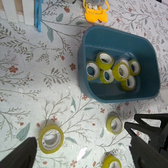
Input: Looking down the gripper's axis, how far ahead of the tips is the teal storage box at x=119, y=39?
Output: I'd say 25.6 cm.
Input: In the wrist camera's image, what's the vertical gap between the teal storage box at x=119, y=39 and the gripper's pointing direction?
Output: A correction of 5.8 cm up.
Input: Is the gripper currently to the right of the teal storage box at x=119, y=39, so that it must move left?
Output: No.
